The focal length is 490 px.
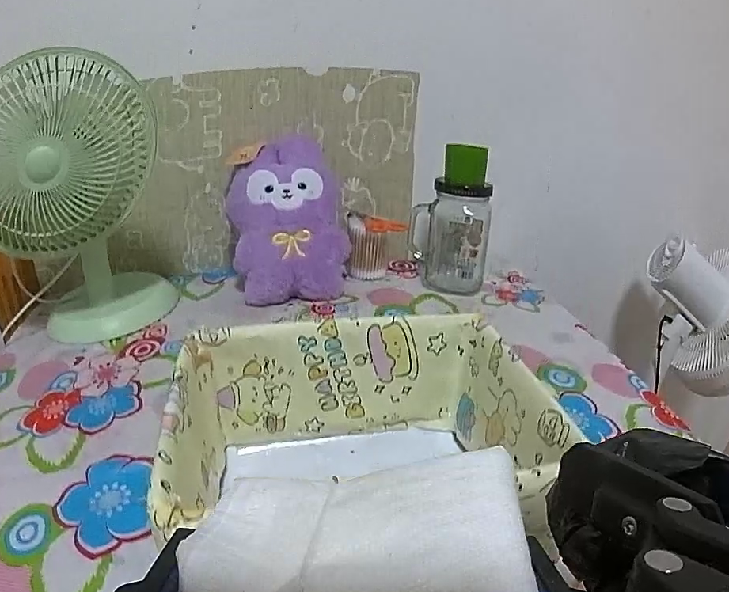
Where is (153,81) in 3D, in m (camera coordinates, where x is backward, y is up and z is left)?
(-0.561, 0.299, 0.268)

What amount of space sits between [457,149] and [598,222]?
373 mm

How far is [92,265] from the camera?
0.511 metres

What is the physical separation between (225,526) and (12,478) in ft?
1.025

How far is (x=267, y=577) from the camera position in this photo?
0.080m

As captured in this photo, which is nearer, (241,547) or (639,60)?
(241,547)

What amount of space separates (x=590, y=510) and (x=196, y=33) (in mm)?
660

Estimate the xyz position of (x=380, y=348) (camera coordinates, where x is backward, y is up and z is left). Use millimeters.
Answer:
(-312, -34, -10)

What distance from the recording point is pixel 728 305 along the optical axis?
0.651 meters

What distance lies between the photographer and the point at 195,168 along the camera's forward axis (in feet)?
2.036

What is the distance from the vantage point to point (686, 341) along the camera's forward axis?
0.715 m

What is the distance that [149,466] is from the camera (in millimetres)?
308

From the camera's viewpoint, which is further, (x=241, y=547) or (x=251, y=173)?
(x=251, y=173)

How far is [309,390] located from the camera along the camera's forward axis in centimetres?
30.9

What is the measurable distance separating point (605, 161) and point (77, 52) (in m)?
0.759

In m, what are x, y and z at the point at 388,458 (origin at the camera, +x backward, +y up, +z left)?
(-0.313, -0.108, -0.016)

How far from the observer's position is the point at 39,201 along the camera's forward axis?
1.242 feet

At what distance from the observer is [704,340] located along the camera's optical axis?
2.229 ft

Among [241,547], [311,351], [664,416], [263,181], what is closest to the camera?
[241,547]

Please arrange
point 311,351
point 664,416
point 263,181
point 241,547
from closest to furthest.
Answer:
point 241,547, point 311,351, point 664,416, point 263,181

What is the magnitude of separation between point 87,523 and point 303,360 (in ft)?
0.596

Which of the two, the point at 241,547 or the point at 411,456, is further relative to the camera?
the point at 411,456

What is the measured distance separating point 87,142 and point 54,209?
70mm
